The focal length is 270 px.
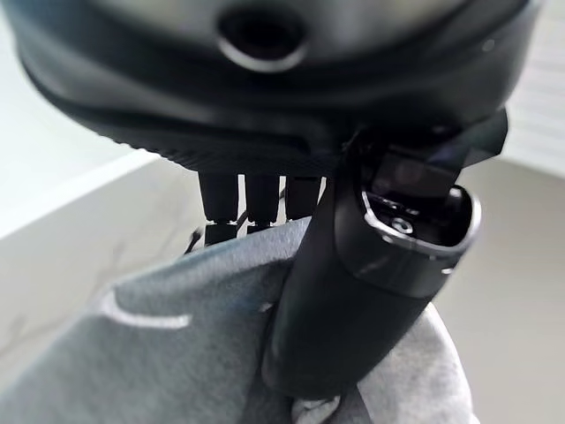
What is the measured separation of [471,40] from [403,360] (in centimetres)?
8.9

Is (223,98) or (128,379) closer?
(223,98)

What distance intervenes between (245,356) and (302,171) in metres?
0.074

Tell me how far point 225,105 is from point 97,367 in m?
0.110

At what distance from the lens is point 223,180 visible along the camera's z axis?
0.378 feet

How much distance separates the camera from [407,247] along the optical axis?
5.6 centimetres

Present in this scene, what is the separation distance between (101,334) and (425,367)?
11.8 cm

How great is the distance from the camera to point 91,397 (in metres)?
0.102

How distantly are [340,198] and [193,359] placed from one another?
0.087 metres

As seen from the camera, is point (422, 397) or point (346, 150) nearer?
point (346, 150)

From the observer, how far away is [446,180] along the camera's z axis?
60 mm

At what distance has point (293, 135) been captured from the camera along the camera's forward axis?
0.202ft

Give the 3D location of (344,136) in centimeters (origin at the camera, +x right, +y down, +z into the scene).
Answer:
(1.2, -2.0, 6.2)

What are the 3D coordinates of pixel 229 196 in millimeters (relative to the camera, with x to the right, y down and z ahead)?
(-30, -12, 125)

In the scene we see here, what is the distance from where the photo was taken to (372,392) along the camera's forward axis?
9.0 centimetres

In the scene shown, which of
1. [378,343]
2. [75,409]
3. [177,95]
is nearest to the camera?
[177,95]

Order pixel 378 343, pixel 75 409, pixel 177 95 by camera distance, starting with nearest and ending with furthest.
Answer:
pixel 177 95 → pixel 378 343 → pixel 75 409

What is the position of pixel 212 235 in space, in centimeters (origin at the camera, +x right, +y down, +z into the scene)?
(-4.0, 0.6, 12.8)

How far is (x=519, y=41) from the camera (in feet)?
0.156

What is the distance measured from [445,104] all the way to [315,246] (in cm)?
4.2

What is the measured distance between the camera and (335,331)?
0.244 feet

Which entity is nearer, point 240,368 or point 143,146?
point 143,146

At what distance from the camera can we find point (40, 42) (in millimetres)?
44
